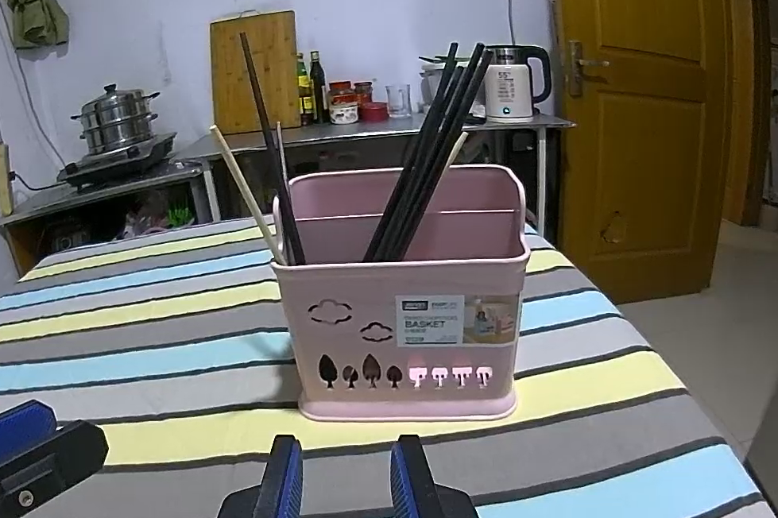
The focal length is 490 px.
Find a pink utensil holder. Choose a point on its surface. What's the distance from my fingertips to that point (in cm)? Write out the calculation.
Where the fingertips would meet: pixel (346, 465), depth: about 12.9 cm
Pink utensil holder: pixel (418, 338), depth: about 28.5 cm
Forward = object depth - fingertip depth = 28.5 - 12.9 = 15.6 cm
Right of the fingertips: about 4.3 cm
Down from the fingertips: about -3.1 cm
Total distance = sqrt(forward^2 + right^2 + down^2) = sqrt(15.6^2 + 4.3^2 + (-3.1)^2) = 16.5 cm
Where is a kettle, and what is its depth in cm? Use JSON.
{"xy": [506, 87], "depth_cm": 123.1}
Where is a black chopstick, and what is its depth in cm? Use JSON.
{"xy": [290, 231], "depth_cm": 29.8}
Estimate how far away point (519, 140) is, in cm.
156.6
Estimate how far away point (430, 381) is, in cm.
30.2
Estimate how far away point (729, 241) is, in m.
2.171
